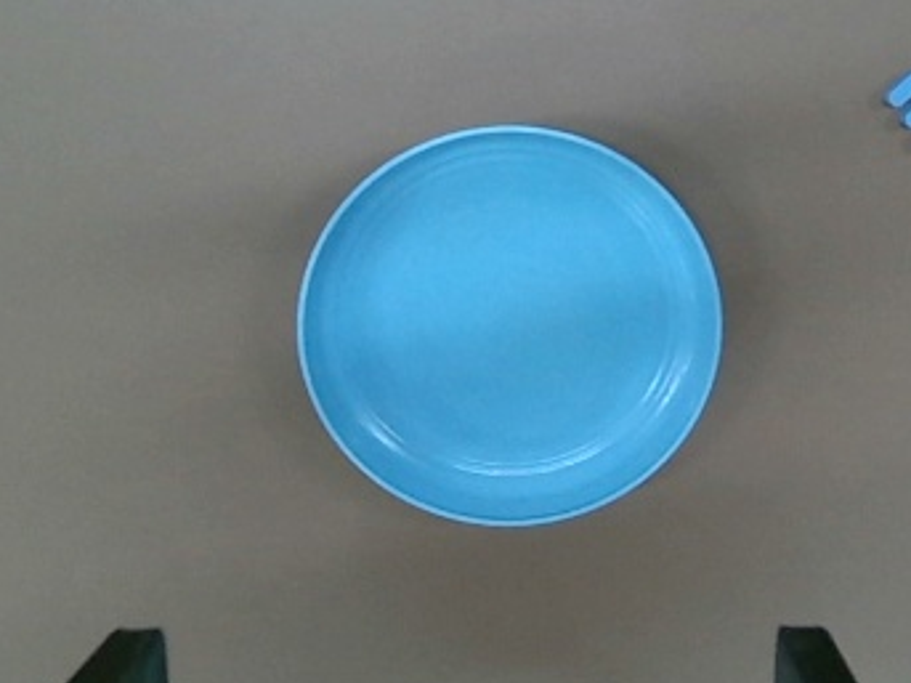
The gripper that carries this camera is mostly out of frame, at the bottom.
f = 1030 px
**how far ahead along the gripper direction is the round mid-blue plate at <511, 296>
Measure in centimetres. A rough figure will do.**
Roughly 33 cm.

